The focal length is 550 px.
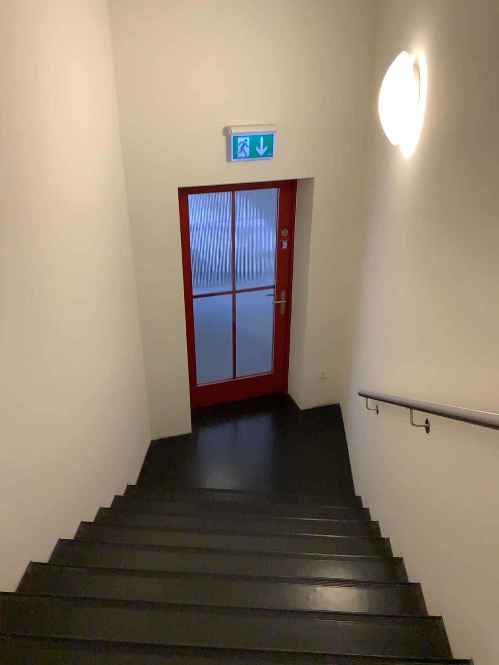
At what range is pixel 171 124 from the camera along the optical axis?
362 cm

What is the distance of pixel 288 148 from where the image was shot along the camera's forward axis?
3.94m

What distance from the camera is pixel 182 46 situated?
3426 mm

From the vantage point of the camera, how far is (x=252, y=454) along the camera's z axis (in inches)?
180

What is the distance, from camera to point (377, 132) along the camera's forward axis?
3564 mm

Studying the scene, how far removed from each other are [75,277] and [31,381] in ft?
2.18

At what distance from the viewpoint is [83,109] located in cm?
282

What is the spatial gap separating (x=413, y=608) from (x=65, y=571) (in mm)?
1426

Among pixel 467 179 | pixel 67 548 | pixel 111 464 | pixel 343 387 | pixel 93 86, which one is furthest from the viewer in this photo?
pixel 343 387

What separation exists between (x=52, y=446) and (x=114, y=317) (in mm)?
1147

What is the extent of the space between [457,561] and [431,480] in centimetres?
38

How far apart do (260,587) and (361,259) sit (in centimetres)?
257

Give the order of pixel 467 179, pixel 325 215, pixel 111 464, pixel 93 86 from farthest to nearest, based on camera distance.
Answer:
pixel 325 215 > pixel 111 464 > pixel 93 86 > pixel 467 179

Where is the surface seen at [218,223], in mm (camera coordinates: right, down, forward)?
(-261, -884, 4801)

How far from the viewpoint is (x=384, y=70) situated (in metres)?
3.35

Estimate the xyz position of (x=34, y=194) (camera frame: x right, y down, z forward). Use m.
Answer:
(-0.88, -0.53, 2.26)

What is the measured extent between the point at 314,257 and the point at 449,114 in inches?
99.4

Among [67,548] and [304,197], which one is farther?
[304,197]

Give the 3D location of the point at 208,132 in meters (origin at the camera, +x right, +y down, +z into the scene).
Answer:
(-0.27, -1.30, 3.72)

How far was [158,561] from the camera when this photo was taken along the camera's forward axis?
2465 mm

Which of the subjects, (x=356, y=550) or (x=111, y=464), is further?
(x=111, y=464)

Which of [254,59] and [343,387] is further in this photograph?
[343,387]

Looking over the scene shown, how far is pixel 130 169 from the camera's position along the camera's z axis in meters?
3.64
